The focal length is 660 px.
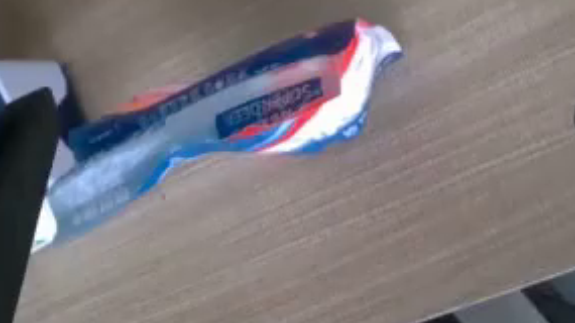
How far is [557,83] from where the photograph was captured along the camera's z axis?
349 millimetres

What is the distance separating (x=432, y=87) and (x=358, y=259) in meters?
0.11

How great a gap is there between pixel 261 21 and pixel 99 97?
0.13 metres

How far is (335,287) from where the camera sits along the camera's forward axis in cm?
39.5

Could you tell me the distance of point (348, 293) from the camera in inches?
15.44

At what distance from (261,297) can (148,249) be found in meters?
0.09

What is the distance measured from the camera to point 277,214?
0.41m

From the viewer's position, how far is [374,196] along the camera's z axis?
385 millimetres

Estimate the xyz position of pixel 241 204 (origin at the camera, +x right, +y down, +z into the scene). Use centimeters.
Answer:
(-2.9, 2.7, 41.6)

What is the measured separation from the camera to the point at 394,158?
14.96 inches

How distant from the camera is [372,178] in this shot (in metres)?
0.39

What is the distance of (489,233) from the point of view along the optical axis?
36.3cm

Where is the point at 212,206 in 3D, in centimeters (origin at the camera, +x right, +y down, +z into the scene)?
(-4.8, 2.9, 42.4)

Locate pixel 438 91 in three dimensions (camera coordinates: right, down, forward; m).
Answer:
(0.083, -0.039, 0.370)

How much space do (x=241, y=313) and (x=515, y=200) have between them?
7.02 inches

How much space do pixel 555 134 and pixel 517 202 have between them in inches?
1.61

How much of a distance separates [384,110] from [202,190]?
0.13 meters

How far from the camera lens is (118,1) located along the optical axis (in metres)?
0.45
